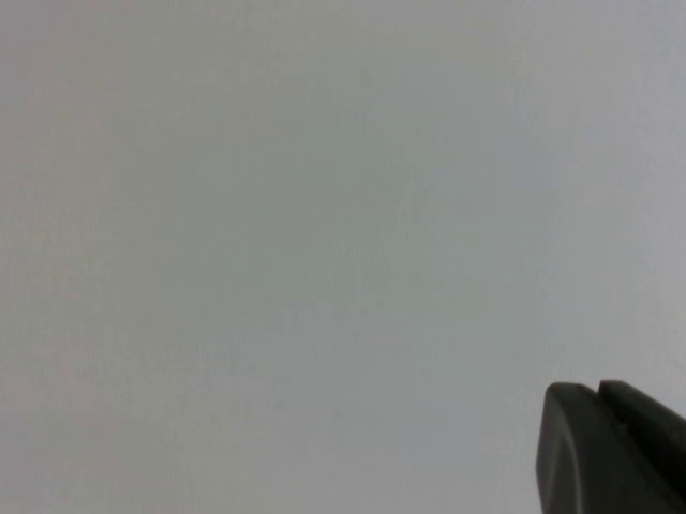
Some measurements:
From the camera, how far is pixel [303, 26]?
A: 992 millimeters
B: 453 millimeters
B
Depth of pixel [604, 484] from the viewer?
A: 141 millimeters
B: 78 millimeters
B
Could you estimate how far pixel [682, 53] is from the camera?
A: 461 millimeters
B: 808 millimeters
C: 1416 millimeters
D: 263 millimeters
A
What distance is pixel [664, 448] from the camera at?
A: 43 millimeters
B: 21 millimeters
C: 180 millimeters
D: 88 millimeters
D
